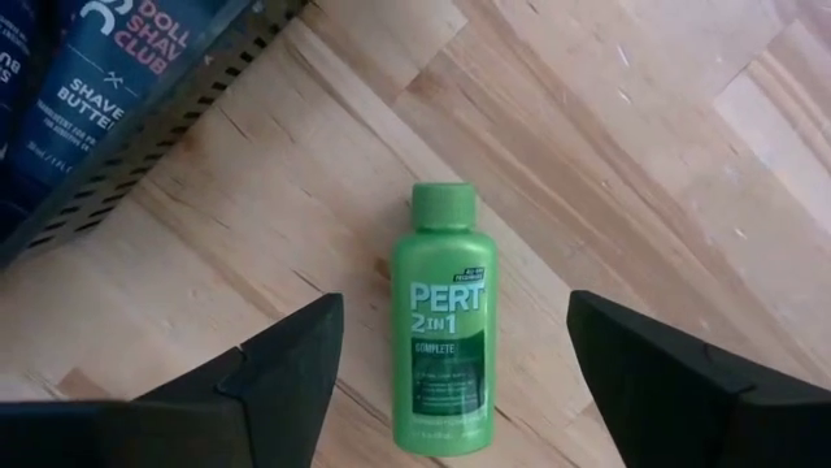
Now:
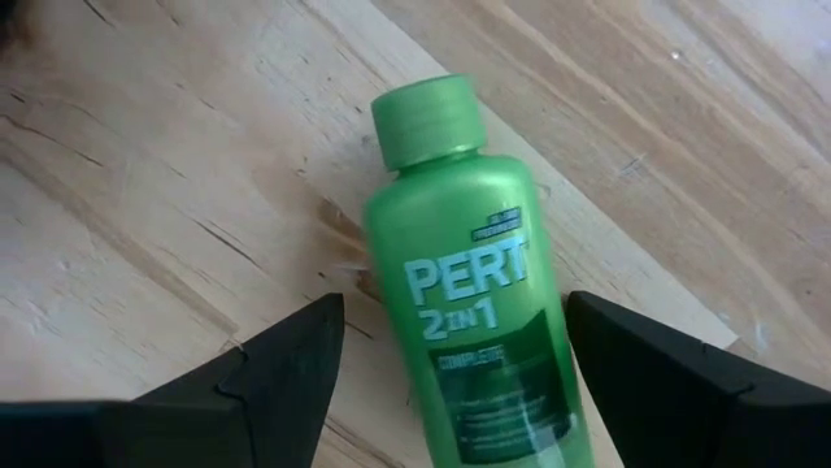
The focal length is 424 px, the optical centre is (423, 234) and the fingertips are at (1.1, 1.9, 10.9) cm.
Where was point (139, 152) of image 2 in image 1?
[255, 220]
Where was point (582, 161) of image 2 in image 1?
[545, 243]
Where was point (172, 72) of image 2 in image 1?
[284, 170]
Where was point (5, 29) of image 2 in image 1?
[176, 137]
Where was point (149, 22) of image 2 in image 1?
[275, 139]
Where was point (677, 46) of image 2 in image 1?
[604, 178]
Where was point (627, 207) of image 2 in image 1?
[573, 272]
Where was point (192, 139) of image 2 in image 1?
[293, 213]
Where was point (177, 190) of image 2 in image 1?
[279, 247]
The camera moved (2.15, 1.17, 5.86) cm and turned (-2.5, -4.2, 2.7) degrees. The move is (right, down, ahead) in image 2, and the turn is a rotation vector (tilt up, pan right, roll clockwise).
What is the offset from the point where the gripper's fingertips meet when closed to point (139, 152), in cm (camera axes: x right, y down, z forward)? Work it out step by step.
In image 1: (255, 220)
Lens distortion: small
Corrected for the turn = (255, 220) rotated by (2.5, 4.2, -2.7) degrees = (289, 209)
Disparity in x = 289 - 139 = 150 px
Pixels from centre = 289 - 423 = -134 px
Depth = (focal length * move right - pixels from centre * move ahead) / disparity = (424 * 2.15 - (-134) * 5.86) / 150 = (911.6 - (-785.24)) / 150 = 1696.84 / 150 = 11.3 cm
Right of the camera = (x - centre x) * depth / focal length = (139 - 423) * 11.3 / 424 = -7.6 cm
Down from the camera = (y - centre y) * depth / focal length = (152 - 234) * 11.3 / 424 = -2.2 cm
From the fingertips = (right, down, depth) - fingertips = (-7.6, -2.2, 11.3) - (1.1, 1.9, 10.9) = (-8.7, -4.1, 0.4) cm
Between the fingers? no
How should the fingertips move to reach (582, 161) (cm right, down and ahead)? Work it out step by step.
In image 1: (545, 243)
Lens distortion: small
Corrected for the turn = (545, 243) rotated by (2.5, 4.2, -2.7) degrees = (579, 218)
Disparity in y = 218 - 161 = 57 px
Pixels from centre = 218 - 234 = -16 px
Depth = (focal length * move down - pixels from centre * move ahead) / disparity = (424 * 1.17 - (-16) * 5.86) / 57 = (496.08 - (-93.76)) / 57 = 589.84 / 57 = 10.3 cm
Right of the camera = (x - centre x) * depth / focal length = (582 - 423) * 10.3 / 424 = 3.9 cm
Down from the camera = (y - centre y) * depth / focal length = (161 - 234) * 10.3 / 424 = -1.8 cm
From the fingertips = (right, down, depth) - fingertips = (3.9, -1.8, 10.3) - (1.1, 1.9, 10.9) = (2.8, -3.7, -0.6) cm
Between the fingers? no
